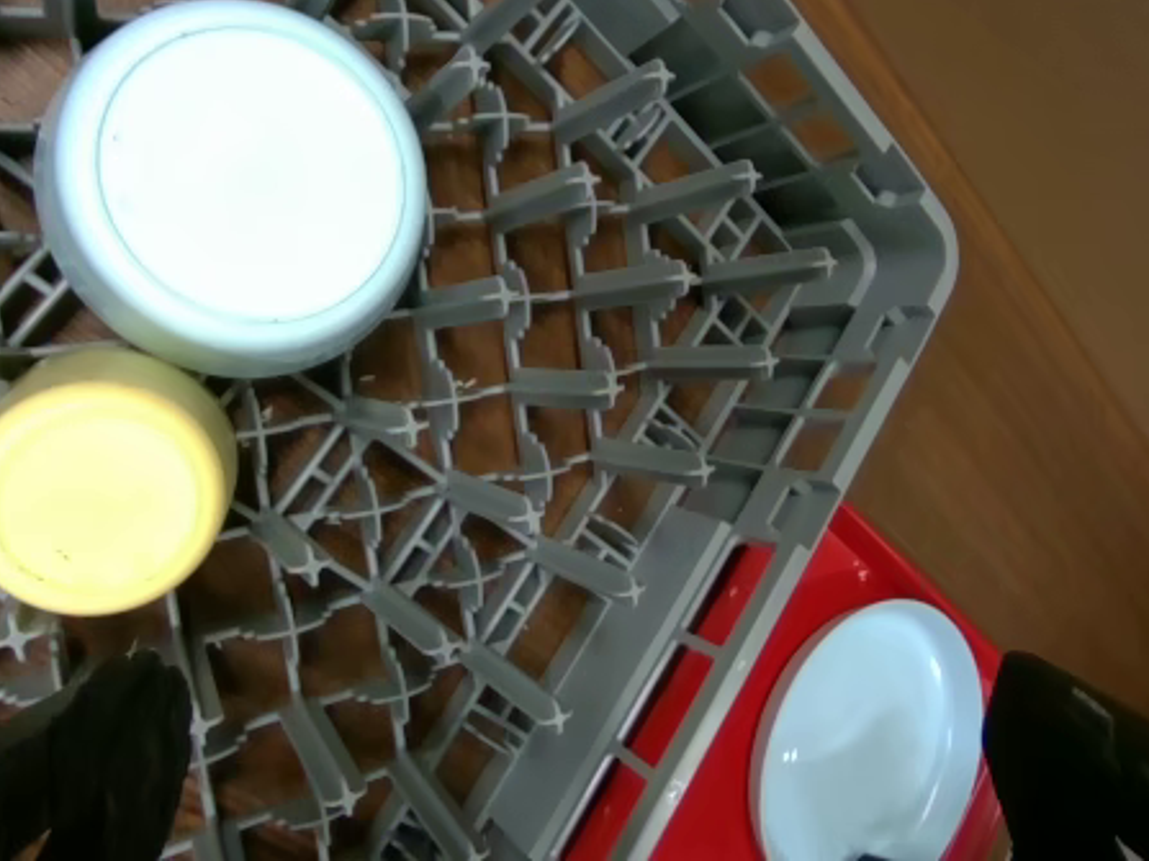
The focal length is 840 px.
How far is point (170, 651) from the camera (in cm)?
29.8
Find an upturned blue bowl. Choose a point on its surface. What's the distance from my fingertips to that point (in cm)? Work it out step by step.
Where the fingertips would meet: at (578, 695), depth ≈ 9.5 cm
Upturned blue bowl: at (232, 181), depth ≈ 23.0 cm
Forward = object depth - fingertip depth = 23.0 - 9.5 = 13.5 cm
Right of the fingertips ≈ -9.7 cm
Down from the fingertips ≈ -9.4 cm
Straight-line distance = sqrt(forward^2 + right^2 + down^2) = sqrt(13.5^2 + (-9.7)^2 + (-9.4)^2) = 19.1 cm
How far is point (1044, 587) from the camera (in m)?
0.571
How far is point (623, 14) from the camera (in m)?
0.358
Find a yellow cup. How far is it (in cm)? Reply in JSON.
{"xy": [101, 481], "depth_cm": 19.8}
